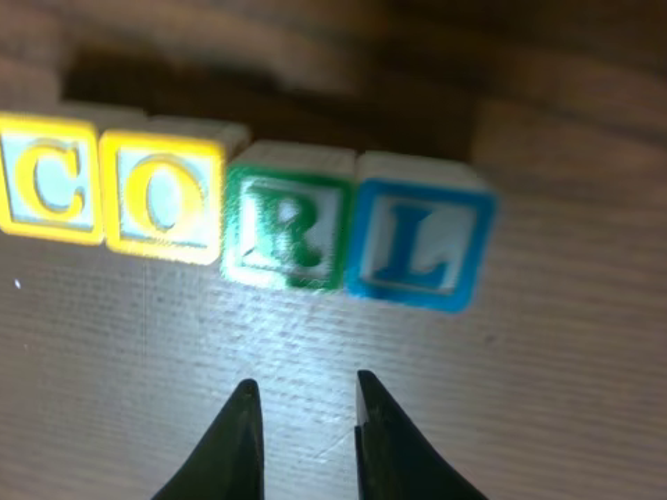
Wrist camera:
Which one is more in the foreground, point (93, 127) or point (589, 138)? point (93, 127)
how far is it point (535, 324) to point (282, 314)
(Unit: millimeters) 79
How far from the camera would you say point (651, 38) is in millimeters? 115
What's the distance to point (653, 289) from the camera position in millimeters? 139
Quick one: depth of point (282, 314) in millimeters? 149
How far is point (651, 38) located from point (152, 290) in millimeters? 156
